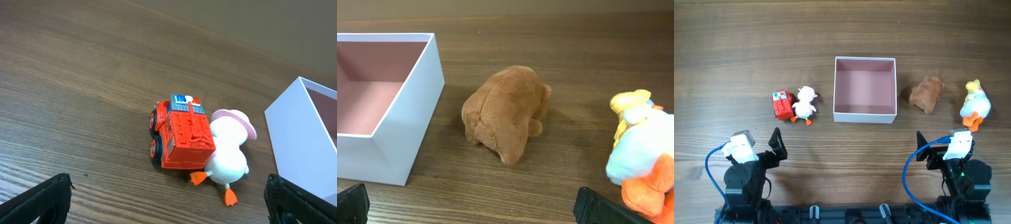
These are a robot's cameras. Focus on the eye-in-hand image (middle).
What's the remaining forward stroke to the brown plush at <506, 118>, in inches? 5.1 inches.
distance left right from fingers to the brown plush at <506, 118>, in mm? Right 32 millimetres.
